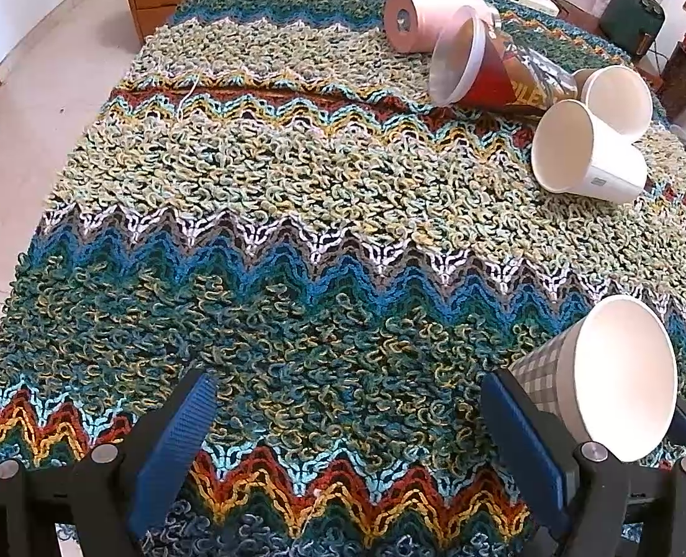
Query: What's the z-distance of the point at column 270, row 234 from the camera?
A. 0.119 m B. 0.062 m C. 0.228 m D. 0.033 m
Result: C.
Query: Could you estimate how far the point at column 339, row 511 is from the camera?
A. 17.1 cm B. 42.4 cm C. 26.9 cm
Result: A.
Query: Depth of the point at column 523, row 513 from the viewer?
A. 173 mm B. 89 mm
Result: A.
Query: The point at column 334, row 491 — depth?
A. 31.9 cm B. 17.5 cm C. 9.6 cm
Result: B.
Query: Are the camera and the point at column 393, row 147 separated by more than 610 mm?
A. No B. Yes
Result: A.
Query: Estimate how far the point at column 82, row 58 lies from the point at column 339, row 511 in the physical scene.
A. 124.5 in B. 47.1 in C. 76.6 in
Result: C.
